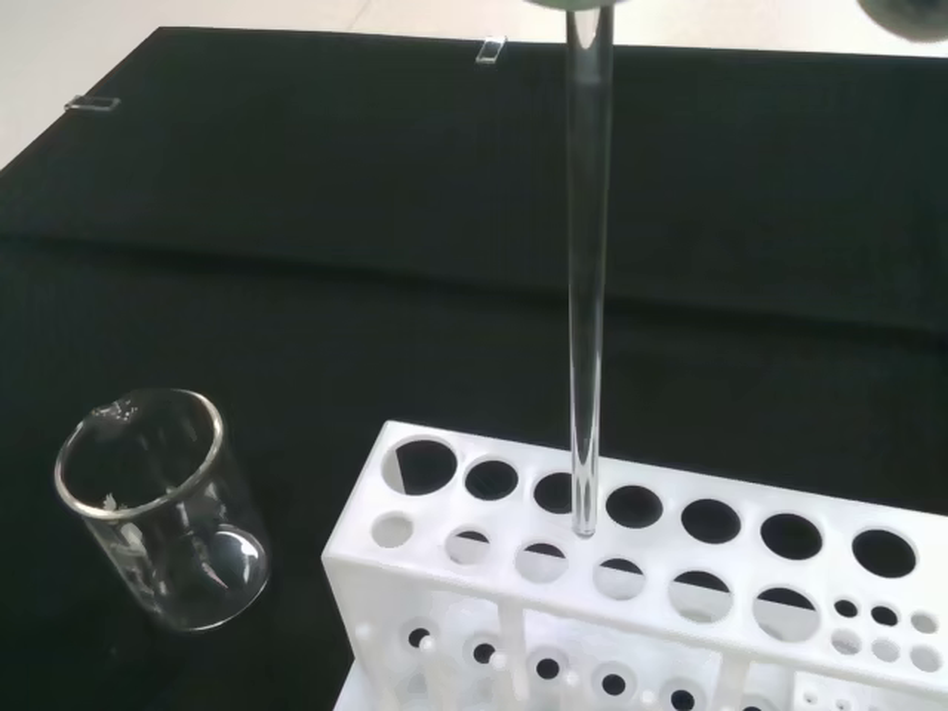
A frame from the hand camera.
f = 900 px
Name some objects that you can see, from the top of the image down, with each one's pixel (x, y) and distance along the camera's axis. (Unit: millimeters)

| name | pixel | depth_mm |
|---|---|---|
| clear plastic clip | [489, 52] | 822 |
| clear glass beaker | [154, 477] | 424 |
| white test tube rack | [458, 573] | 333 |

